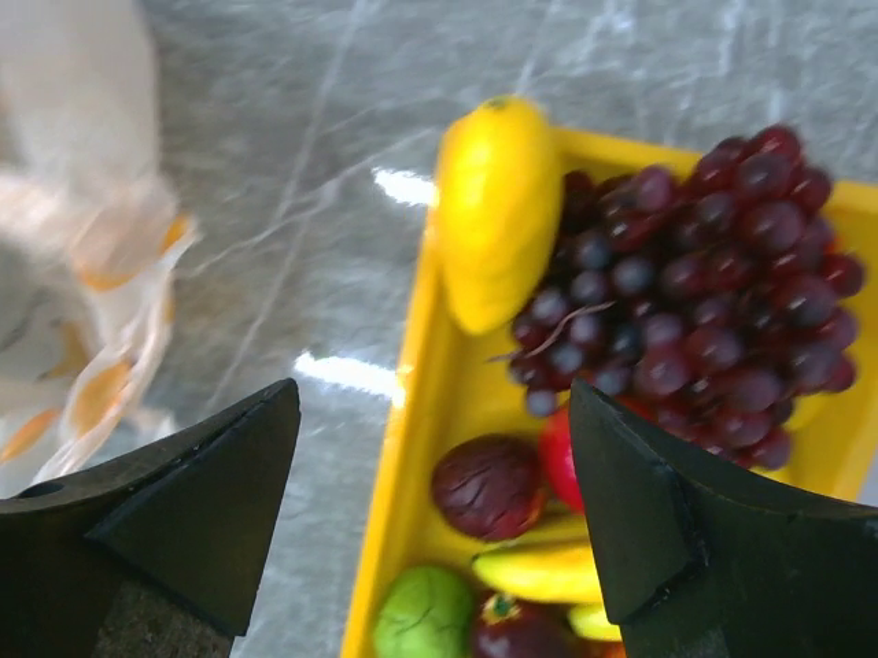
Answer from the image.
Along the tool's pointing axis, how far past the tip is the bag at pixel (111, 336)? Approx. 0.106 m
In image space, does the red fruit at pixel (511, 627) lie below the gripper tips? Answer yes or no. Yes
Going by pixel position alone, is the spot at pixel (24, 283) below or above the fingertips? Above
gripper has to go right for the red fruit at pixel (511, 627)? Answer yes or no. Yes
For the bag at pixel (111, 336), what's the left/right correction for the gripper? 0.186 m to the left
